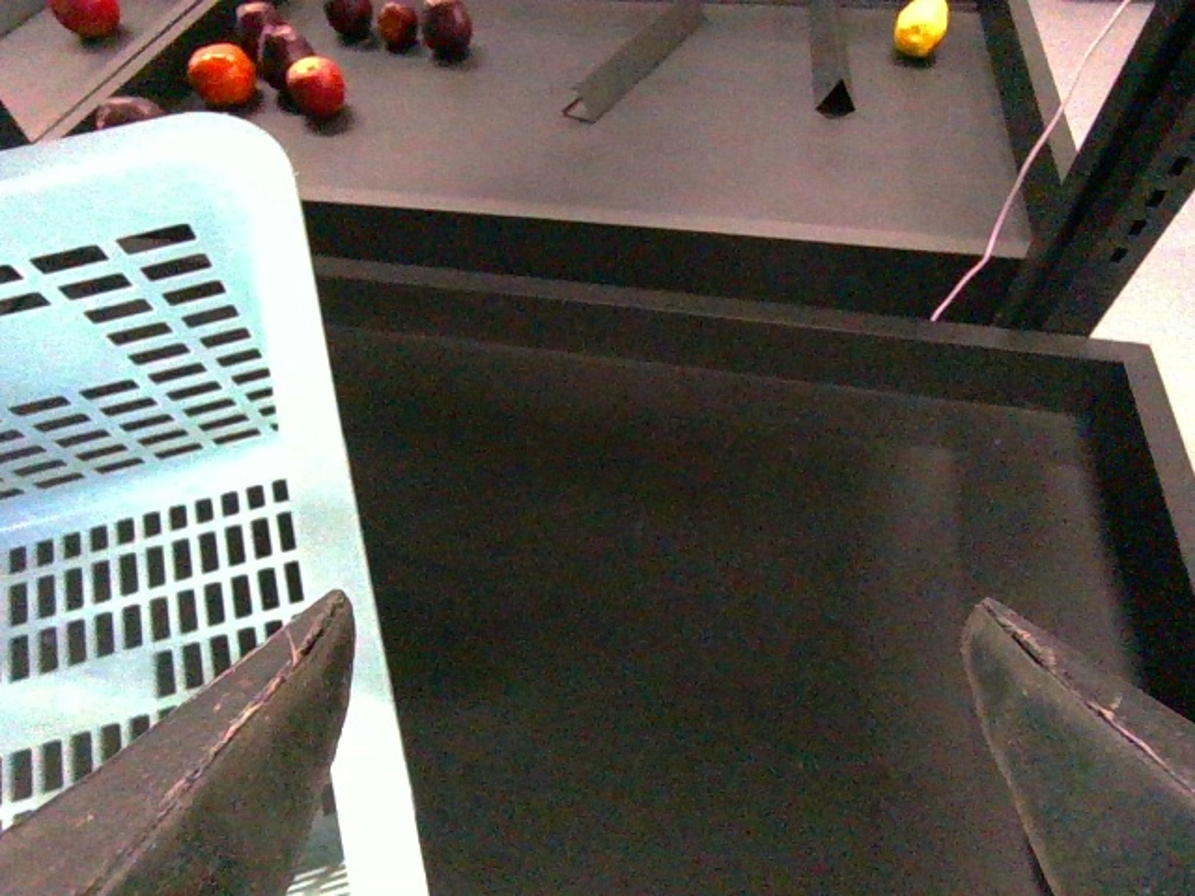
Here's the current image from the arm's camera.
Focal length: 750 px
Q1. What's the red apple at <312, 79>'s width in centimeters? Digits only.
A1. 7.4

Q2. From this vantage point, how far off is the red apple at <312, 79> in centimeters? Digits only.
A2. 98.9

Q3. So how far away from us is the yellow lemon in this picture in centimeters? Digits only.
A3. 100.5

